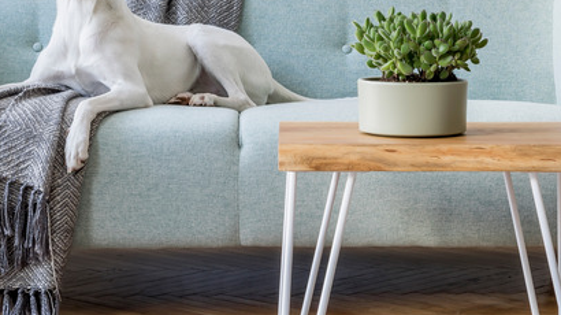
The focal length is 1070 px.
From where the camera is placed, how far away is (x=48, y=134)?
2194 mm

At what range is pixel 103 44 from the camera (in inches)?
101

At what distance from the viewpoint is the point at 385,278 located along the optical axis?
2767 millimetres

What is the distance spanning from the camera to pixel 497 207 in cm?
229

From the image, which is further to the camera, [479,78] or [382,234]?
[479,78]

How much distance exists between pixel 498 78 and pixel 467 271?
522 mm

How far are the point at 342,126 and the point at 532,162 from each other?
0.37 metres

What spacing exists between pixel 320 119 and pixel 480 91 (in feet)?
2.56

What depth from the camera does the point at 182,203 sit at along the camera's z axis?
2.23 metres

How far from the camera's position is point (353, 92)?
2982 mm

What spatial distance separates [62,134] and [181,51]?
63 centimetres

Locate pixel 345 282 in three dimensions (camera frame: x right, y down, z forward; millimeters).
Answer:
(160, 311, 2703)

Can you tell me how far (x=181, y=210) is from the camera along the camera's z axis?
2.23m

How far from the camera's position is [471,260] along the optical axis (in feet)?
9.91

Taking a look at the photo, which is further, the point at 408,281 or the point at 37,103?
the point at 408,281

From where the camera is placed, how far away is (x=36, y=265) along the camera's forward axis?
2175 millimetres

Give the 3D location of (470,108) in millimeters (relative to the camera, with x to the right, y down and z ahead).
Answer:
(416, -108, 2404)

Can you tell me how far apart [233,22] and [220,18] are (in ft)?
0.12

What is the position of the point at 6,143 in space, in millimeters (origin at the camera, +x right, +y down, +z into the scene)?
(-569, -29, 2191)

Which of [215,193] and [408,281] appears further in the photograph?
[408,281]

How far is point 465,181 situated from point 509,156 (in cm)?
68
